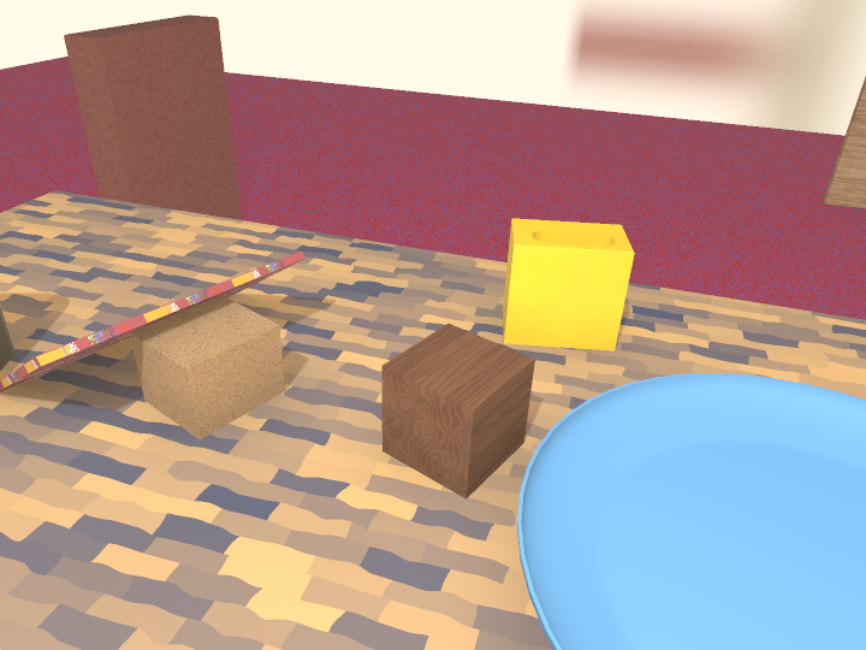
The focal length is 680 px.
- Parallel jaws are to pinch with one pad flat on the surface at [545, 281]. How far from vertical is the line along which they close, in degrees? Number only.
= 90
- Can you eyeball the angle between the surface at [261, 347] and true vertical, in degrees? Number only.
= 0
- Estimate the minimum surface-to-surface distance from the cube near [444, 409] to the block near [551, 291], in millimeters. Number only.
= 80
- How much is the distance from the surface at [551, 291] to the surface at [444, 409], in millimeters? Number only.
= 151
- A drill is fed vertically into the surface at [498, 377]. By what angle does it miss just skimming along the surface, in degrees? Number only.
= 90
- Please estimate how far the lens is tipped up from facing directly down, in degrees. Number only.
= 60
